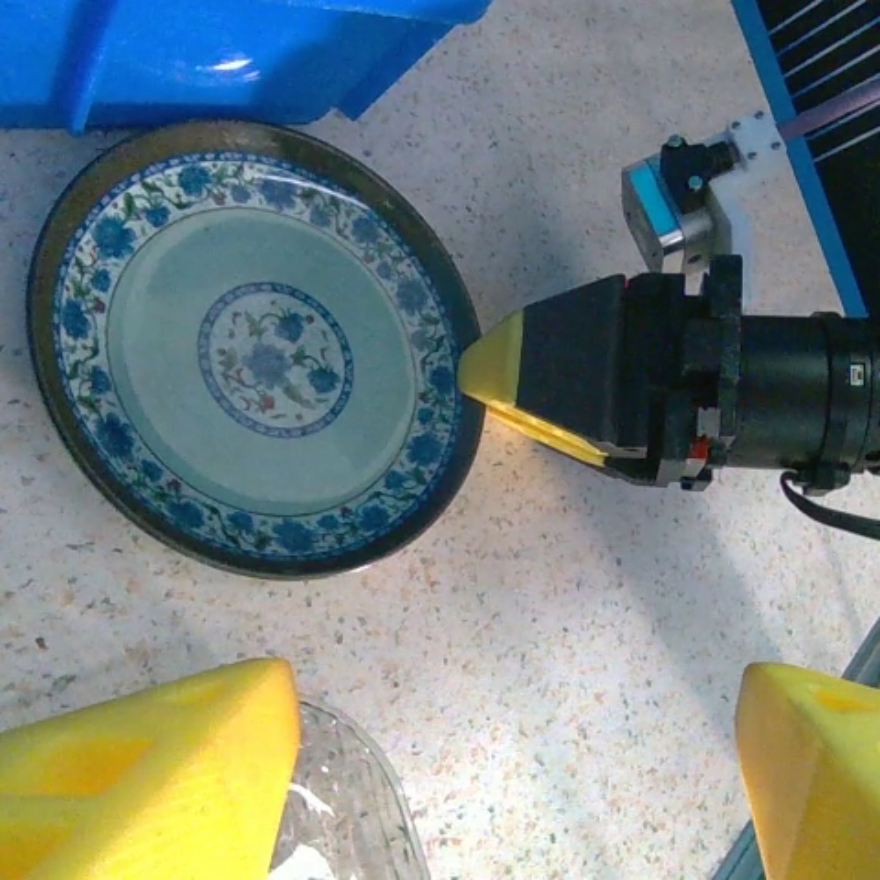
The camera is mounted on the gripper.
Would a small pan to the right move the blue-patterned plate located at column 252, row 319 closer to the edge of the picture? yes
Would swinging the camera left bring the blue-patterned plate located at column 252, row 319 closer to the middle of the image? yes
